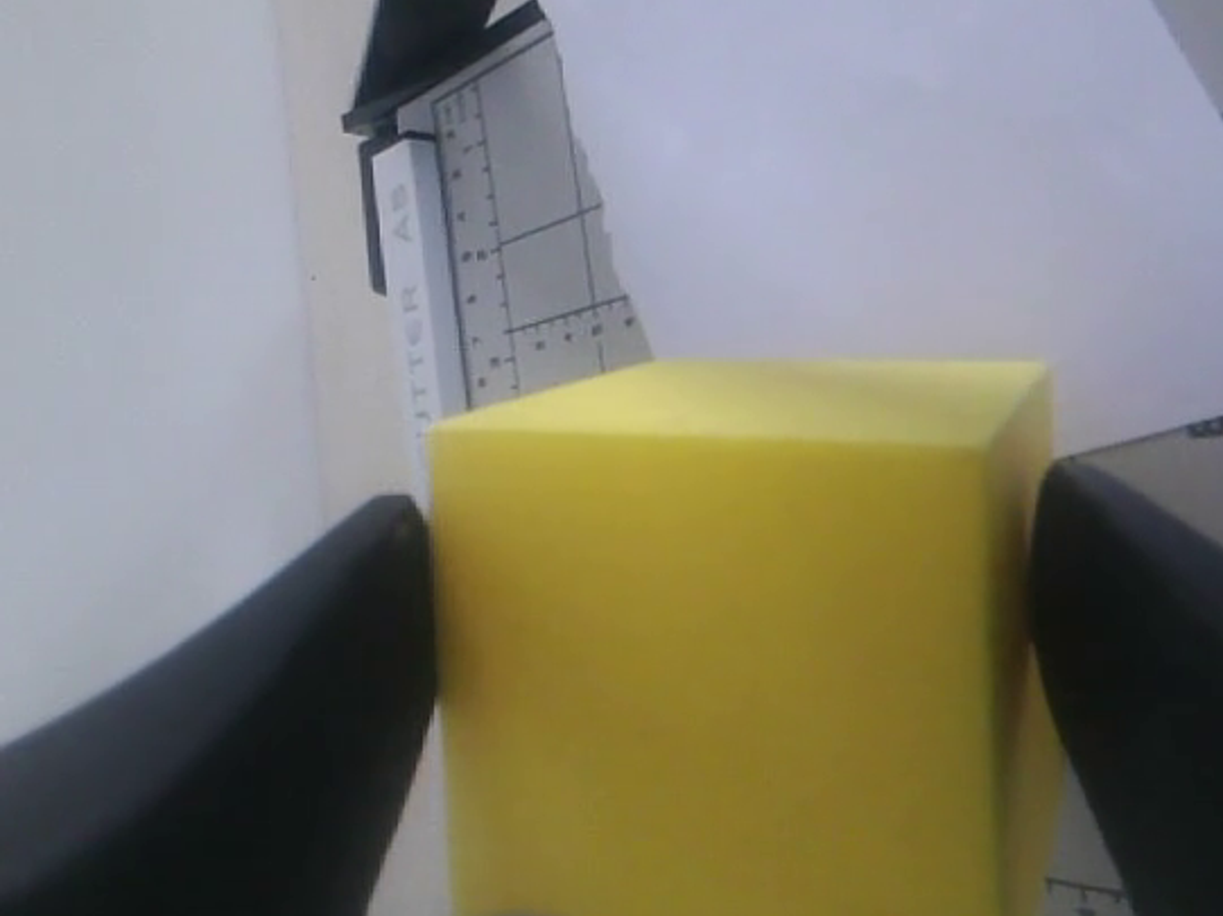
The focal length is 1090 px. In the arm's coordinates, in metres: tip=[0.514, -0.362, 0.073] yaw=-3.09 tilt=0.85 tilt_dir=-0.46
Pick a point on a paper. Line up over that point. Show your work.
Paper: pixel (891, 116)
Where the gripper would land: (706, 593)
Gap right in the picture ~ -0.017 m, after correcting for the viewing angle (in raw pixels, the point is right of the landing spot)
Gap up in the picture ~ 0.066 m
Picture right, in the arm's axes = (cos(yaw), sin(yaw)) = (cos(-3.09), sin(-3.09)) = (-0.999, -0.052)
Picture up, in the arm's axes = (-sin(yaw), cos(yaw)) = (0.052, -0.999)
Move = gap right * picture right + gap up * picture up = -0.017 * (-0.999, -0.052) + 0.066 * (0.052, -0.999) = (0.020, -0.065) m
Target = tip + move = (0.514, -0.362) + (0.020, -0.065) = (0.534, -0.427) m
Length of the move = sqrt(0.020**2 + (-0.065)**2) = 0.068 m
Lined up before moving (within 0.02 m)? 0.068 >= 0.02, so no
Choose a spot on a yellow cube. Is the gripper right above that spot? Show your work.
Yellow cube: pixel (740, 688)
Where the gripper would land: (706, 593)
Gap right in the picture ~ 0.016 m
Gap up in the picture ~ -0.005 m
Picture right, in the arm's axes = (cos(yaw), sin(yaw)) = (cos(-3.09), sin(-3.09)) = (-0.999, -0.052)
Picture up, in the arm's axes = (-sin(yaw), cos(yaw)) = (0.052, -0.999)
Move = gap right * picture right + gap up * picture up = 0.016 * (-0.999, -0.052) + (-0.005) * (0.052, -0.999) = (-0.016, 0.004) m
Target = tip + move = (0.514, -0.362) + (-0.016, 0.004) = (0.498, -0.358) m
Length of the move = sqrt((-0.016)**2 + 0.004**2) = 0.016 m
Lined up (within 0.02 m)? 0.016 < 0.02, so yes
